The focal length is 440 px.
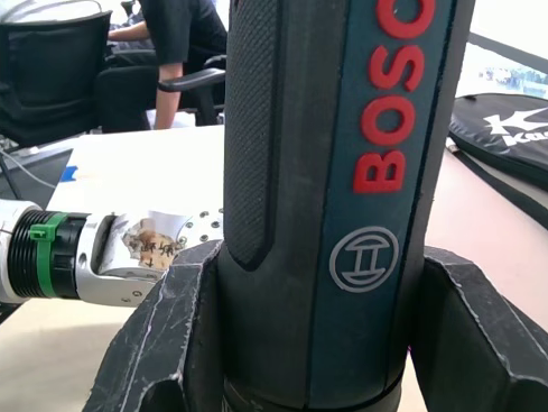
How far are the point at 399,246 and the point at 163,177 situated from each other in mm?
538

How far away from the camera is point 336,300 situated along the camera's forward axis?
2.69 inches

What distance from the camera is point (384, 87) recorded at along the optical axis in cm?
5.8

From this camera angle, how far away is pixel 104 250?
11.05 inches

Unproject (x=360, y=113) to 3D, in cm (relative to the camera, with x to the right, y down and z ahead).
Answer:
(1.2, -1.2, 5.8)

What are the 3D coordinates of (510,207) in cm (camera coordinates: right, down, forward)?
(27.2, 0.1, 49.6)

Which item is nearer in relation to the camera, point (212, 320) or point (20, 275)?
point (212, 320)

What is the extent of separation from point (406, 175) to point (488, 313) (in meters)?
0.02

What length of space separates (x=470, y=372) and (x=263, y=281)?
0.03 m

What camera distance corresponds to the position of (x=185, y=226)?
0.28 meters

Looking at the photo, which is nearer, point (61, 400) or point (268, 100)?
point (268, 100)

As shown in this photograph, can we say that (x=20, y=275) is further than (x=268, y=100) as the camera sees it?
Yes

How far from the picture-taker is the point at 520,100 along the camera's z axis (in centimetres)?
68.3

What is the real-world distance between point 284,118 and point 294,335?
1.37 inches

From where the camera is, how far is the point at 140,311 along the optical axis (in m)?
0.07

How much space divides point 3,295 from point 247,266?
0.27 m

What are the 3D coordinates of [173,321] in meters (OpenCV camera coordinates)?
(-0.015, 0.017, 0.064)

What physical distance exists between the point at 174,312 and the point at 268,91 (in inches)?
1.38

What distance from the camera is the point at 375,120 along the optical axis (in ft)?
0.19

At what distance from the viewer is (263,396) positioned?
0.08 m

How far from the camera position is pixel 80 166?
0.60 metres
